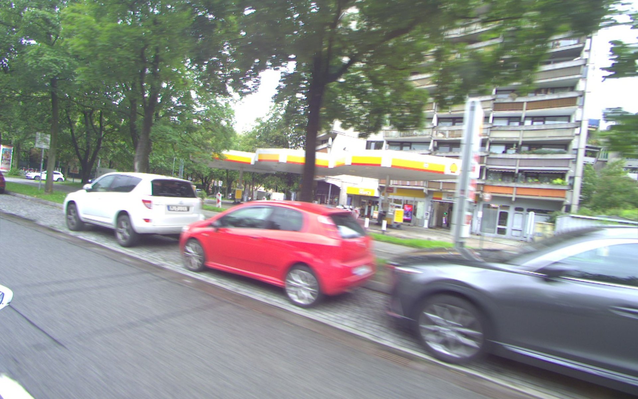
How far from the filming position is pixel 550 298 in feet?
10.5

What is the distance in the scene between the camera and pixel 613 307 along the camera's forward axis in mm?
2957

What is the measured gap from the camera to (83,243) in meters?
7.59

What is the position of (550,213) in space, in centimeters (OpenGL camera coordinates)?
(2133, -46, -3037)

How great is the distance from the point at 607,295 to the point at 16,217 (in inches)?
542

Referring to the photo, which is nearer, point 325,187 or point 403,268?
point 403,268

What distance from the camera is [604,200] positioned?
81.1 feet

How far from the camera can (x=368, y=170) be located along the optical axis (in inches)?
1058

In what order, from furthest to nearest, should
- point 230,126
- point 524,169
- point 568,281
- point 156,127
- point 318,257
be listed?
point 524,169, point 230,126, point 156,127, point 318,257, point 568,281

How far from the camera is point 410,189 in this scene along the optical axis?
39.1m

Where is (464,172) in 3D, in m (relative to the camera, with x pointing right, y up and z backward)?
(5.15, 1.25, -11.69)

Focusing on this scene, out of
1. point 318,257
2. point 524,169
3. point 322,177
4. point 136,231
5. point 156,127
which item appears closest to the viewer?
point 318,257

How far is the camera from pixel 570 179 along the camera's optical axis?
33580mm

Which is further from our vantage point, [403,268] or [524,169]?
[524,169]

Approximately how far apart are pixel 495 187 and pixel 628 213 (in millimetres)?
14888

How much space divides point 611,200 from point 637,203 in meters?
1.37

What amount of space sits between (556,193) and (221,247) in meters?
34.4

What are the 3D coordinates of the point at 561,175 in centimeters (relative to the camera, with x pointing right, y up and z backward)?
(2384, 319, -3238)

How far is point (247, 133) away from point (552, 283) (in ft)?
193

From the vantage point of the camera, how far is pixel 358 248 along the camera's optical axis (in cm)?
512

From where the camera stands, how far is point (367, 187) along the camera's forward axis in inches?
1590

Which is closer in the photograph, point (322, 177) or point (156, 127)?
point (156, 127)

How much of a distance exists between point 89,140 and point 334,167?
816 inches
